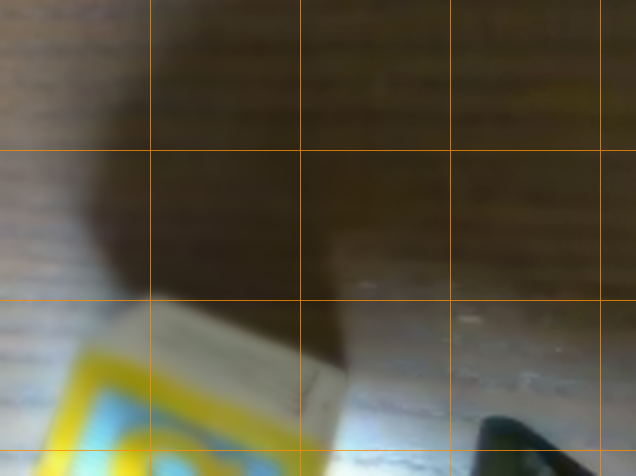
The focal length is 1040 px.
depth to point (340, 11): 13.8 centimeters
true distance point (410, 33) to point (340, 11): 0.9 centimeters
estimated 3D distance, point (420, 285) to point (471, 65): 2.9 centimeters
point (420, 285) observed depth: 14.1 centimeters
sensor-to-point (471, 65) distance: 13.7 centimeters
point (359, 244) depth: 14.1 centimeters
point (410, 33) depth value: 13.7 centimeters
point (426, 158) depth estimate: 13.9 centimeters
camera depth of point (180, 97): 14.1 centimeters
